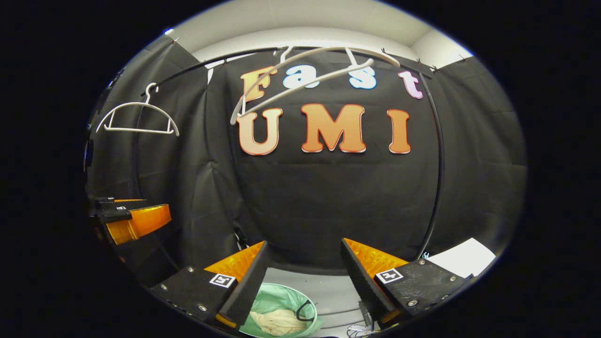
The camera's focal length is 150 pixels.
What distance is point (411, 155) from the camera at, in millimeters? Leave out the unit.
790

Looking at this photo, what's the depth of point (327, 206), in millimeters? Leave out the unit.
921

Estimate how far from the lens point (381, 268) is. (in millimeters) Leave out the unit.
76

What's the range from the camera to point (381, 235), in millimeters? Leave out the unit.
884

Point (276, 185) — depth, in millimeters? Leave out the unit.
957

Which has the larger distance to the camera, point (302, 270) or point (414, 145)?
point (302, 270)

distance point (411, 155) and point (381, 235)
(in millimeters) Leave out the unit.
665

